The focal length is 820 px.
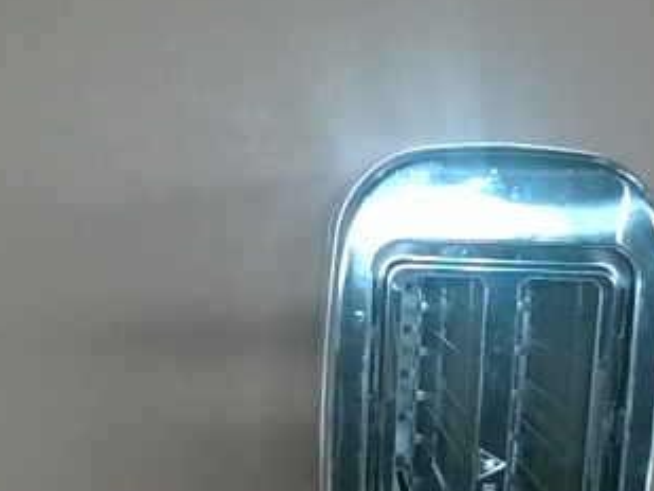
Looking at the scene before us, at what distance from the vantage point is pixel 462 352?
1.271 ft

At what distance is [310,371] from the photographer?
555 millimetres

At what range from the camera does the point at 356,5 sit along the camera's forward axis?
54.7cm

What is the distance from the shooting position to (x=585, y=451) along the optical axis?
0.382 metres

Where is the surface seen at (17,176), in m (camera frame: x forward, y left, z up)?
(0.546, 0.205, 0.045)

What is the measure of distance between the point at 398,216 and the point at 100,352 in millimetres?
273

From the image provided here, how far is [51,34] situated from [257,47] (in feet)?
0.438

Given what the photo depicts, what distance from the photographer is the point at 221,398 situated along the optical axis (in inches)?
21.81

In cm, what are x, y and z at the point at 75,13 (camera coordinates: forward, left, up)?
(54.3, 16.3, 14.9)

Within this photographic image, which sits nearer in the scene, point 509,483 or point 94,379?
point 509,483

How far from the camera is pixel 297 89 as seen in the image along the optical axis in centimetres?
54.8

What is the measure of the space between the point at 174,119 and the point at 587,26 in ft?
0.907

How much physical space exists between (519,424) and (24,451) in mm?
350

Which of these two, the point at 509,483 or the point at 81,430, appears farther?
the point at 81,430

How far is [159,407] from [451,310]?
0.253 metres

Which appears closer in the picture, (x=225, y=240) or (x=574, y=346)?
(x=574, y=346)

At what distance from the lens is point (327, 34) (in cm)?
54.7

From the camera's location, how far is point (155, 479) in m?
0.555

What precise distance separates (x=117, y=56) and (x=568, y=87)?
0.970 ft

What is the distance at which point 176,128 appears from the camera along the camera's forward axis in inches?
21.53

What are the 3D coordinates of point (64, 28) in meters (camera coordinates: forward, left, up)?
(0.543, 0.170, 0.139)
